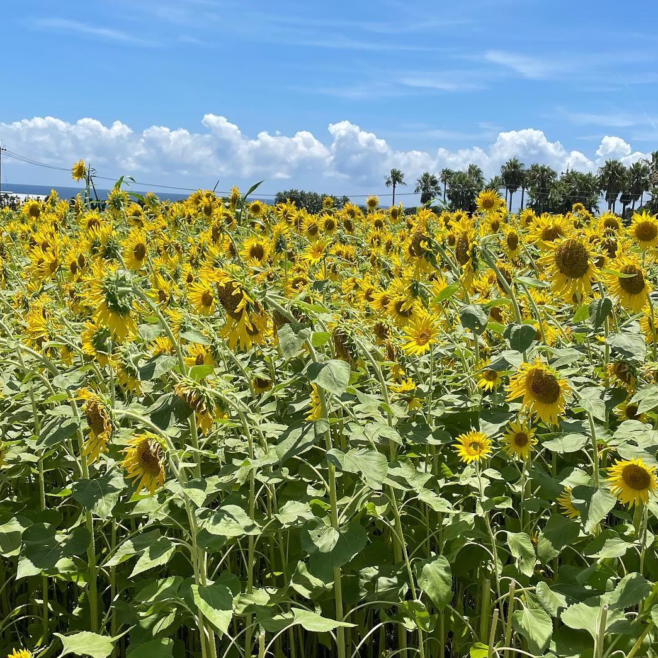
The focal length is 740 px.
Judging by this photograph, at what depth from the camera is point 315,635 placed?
115 inches

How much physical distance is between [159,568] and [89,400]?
874mm

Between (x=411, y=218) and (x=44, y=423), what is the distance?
531 centimetres

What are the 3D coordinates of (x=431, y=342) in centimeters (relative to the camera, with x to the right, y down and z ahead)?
(44, 6, 320)

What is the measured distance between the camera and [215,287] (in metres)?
2.77

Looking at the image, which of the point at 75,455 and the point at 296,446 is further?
the point at 75,455

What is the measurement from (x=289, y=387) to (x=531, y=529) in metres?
1.17

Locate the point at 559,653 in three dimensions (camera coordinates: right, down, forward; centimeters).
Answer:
(64, 90, 209)

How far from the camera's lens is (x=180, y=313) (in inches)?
112

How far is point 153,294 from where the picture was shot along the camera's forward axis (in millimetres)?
2951

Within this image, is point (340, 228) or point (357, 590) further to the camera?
point (340, 228)

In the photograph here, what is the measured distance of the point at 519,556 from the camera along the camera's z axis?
2.23 m

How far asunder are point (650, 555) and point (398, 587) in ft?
2.66

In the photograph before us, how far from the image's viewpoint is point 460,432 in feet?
10.2

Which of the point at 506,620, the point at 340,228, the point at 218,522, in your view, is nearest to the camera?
the point at 218,522

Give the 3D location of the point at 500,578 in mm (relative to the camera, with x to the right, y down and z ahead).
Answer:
(541, 788, 2365)

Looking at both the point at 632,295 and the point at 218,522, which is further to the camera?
the point at 632,295

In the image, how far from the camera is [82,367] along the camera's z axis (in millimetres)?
3340

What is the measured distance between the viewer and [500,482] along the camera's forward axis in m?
2.84

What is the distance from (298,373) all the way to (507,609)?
1.18 meters

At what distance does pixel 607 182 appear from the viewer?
261 feet

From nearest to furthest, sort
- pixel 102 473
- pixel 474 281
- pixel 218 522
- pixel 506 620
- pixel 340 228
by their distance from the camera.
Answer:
pixel 218 522 < pixel 506 620 < pixel 102 473 < pixel 474 281 < pixel 340 228

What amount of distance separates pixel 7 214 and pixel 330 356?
8.83m
